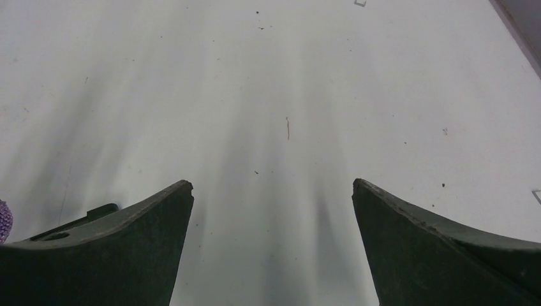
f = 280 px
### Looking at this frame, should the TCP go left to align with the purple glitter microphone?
yes

